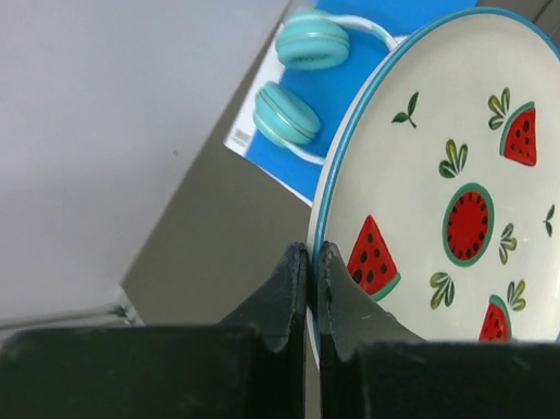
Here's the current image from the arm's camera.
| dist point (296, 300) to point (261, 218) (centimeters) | 50.0 |
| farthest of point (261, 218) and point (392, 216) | point (261, 218) |
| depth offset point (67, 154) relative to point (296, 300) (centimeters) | 45.1 |
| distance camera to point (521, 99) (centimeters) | 19.3 |
